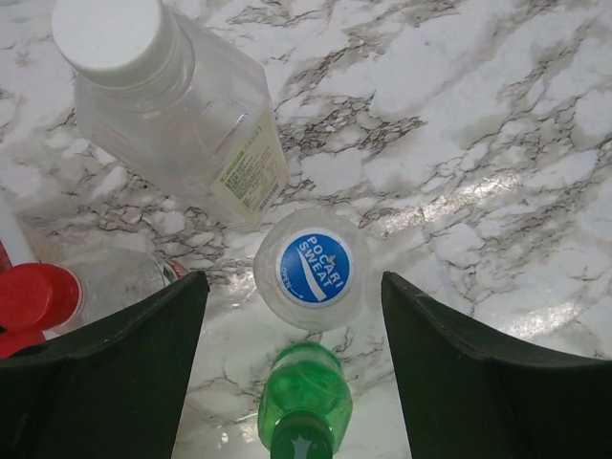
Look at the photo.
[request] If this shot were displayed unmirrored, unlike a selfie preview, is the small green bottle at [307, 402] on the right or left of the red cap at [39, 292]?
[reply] right
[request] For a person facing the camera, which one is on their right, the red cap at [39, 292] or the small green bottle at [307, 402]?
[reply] the red cap
